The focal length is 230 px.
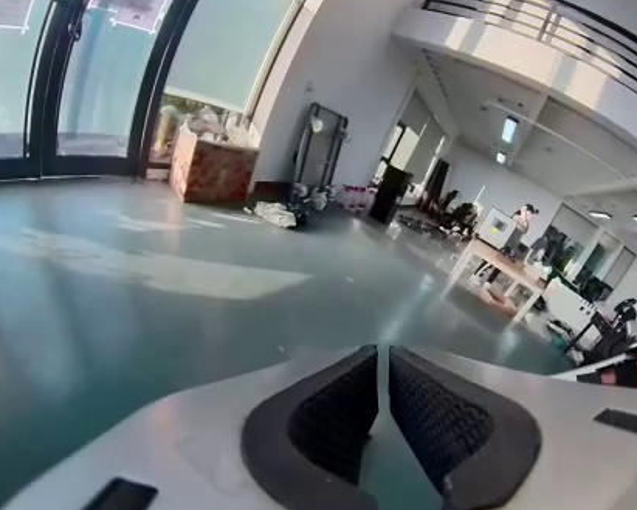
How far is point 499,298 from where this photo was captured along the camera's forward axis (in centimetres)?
226.8

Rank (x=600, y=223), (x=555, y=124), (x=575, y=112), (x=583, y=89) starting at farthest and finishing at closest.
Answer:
(x=600, y=223) > (x=555, y=124) > (x=575, y=112) > (x=583, y=89)

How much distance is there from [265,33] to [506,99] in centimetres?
329.9

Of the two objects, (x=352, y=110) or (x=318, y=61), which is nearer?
(x=318, y=61)

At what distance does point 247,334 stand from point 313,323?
0.336m

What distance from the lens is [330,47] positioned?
71.03 inches

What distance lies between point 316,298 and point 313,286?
110 millimetres

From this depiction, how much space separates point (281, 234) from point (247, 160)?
2.325ft

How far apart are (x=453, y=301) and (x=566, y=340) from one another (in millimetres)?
2345

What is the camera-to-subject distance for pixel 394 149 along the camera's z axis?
13.726 ft

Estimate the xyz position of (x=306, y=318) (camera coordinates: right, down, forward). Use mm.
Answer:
(-69, 327, 1225)

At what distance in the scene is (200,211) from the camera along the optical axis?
5.721 ft

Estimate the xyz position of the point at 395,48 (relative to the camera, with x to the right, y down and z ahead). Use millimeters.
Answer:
(826, -2614, 2221)

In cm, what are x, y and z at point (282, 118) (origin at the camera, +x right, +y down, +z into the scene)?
(-38.8, -127.3, 206.9)

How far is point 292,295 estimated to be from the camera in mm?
1345

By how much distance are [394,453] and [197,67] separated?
2689 mm

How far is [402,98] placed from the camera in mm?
2967

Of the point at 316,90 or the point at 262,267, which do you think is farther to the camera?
the point at 316,90

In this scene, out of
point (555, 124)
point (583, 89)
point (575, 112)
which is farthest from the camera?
point (555, 124)

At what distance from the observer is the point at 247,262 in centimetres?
145.9

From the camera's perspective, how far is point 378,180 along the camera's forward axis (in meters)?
4.371

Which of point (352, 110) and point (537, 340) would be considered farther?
point (352, 110)

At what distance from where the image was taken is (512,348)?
58.45 inches
